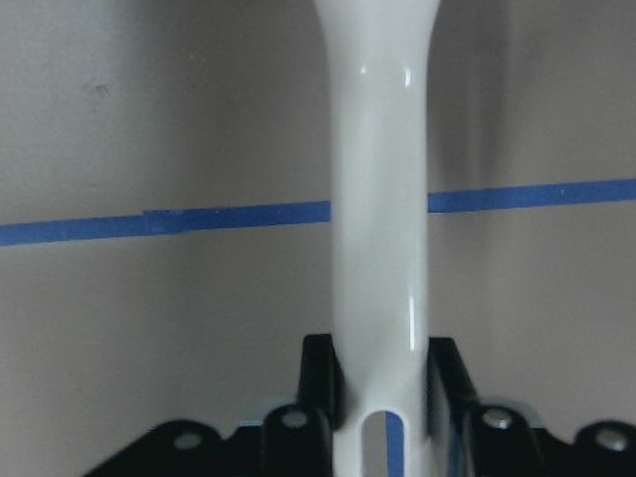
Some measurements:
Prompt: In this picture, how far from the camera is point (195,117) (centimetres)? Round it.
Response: About 23 centimetres from the camera.

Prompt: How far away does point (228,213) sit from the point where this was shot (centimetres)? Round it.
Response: Around 25 centimetres.

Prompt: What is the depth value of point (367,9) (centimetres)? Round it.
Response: 13 centimetres, roughly.

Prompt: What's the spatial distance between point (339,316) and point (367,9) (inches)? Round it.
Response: Estimated: 3 inches.

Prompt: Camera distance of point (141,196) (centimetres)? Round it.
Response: About 25 centimetres.

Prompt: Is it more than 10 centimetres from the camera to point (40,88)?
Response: yes

